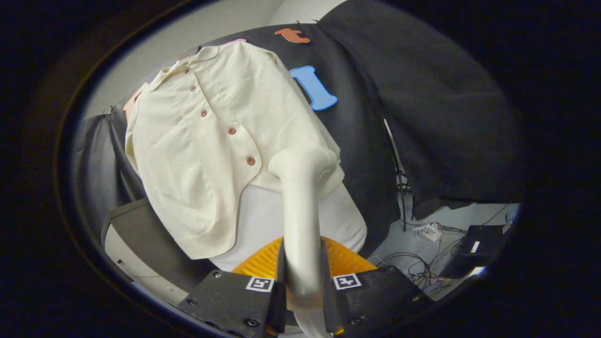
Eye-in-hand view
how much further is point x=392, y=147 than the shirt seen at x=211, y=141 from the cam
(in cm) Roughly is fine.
Around 65 centimetres deeper.

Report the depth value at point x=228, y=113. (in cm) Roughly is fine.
26 centimetres from the camera.

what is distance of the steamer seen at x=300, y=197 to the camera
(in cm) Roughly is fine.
That's 14 centimetres.

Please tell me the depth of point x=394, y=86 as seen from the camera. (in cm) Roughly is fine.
The depth is 64 centimetres.

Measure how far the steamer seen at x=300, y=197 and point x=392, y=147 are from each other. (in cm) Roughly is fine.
About 98 centimetres.

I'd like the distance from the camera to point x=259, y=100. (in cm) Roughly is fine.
Approximately 27 centimetres.

